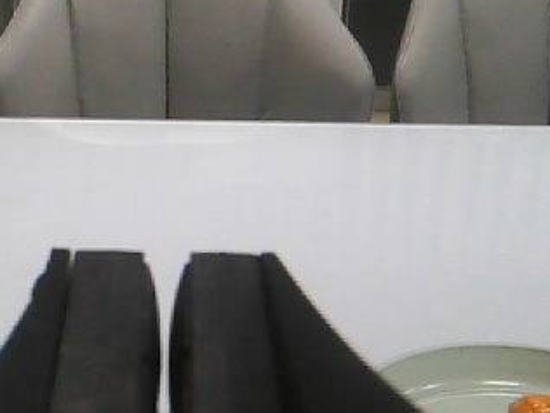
> I need to know: is the plate at pixel (463, 387) over 20 cm from the camera? Write 1 for yes and 0 for no.
1
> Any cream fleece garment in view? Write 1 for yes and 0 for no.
0
> Find a scale. Give the pixel, then the depth in centimetres.
Not in view
> The spot at (230, 392) to the spot at (420, 84), how far? Report lengths in centimetres. Just the number.
104.0
